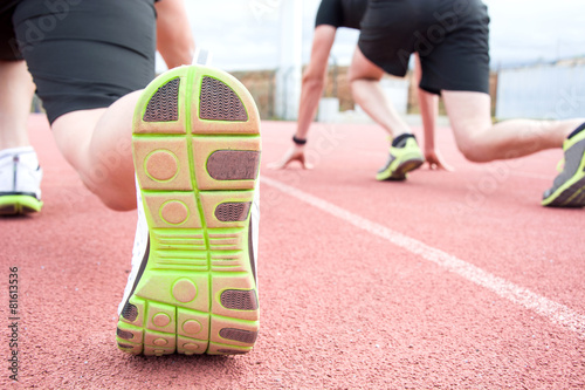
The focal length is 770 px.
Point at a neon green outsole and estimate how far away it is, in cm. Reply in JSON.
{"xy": [194, 216], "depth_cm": 69.6}
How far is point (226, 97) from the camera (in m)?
0.689
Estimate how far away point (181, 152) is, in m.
0.689
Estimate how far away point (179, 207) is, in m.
0.694
